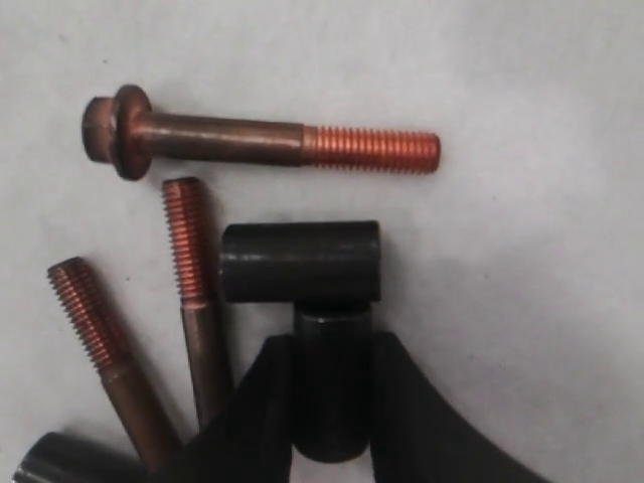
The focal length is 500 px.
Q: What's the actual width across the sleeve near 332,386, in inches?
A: 0.6 in.
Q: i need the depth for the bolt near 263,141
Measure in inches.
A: 4.1 in.
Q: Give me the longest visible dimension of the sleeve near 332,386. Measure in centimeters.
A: 3.5 cm.
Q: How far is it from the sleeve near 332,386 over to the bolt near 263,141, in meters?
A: 0.053 m.
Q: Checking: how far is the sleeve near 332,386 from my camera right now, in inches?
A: 4.0 in.
